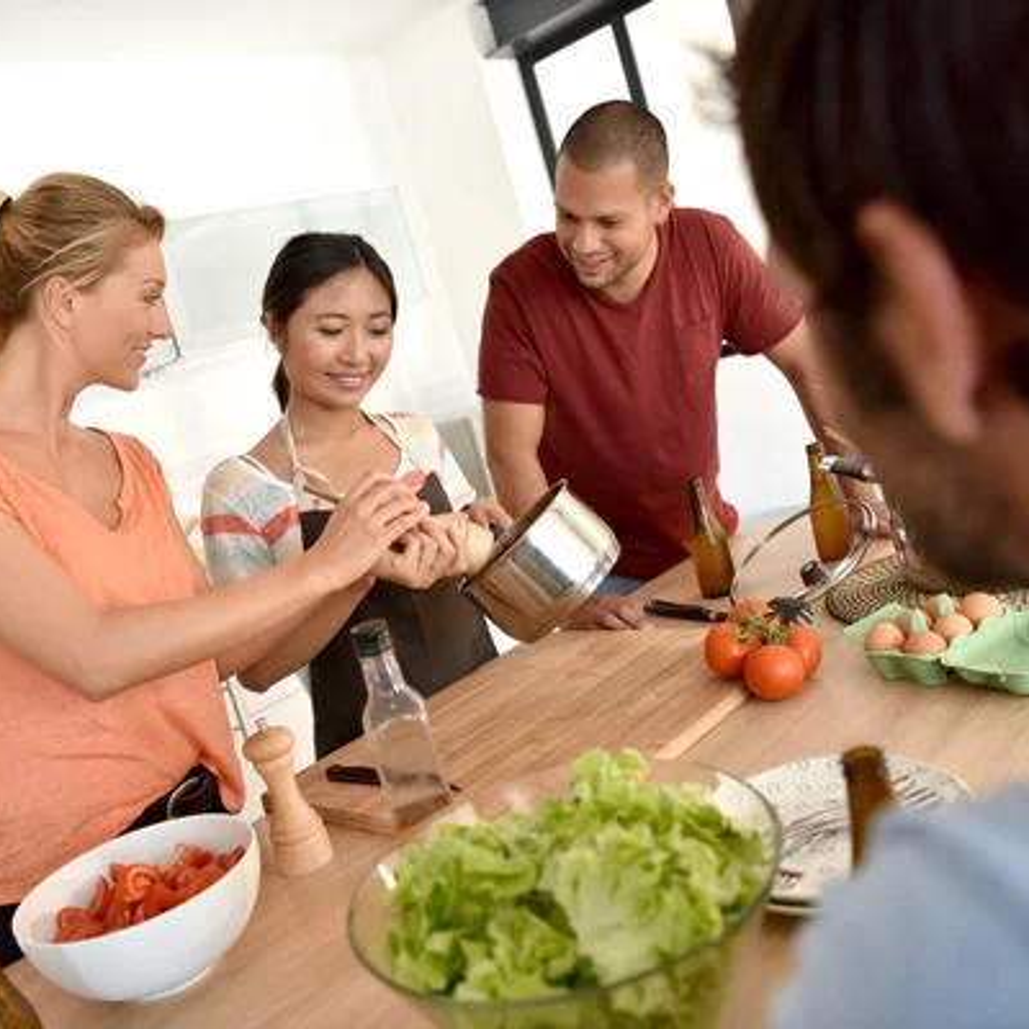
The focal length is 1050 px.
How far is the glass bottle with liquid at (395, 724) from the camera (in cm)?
118.7
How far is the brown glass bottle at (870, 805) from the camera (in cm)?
69.5
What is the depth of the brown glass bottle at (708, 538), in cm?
173.4
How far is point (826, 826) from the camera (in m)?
0.93
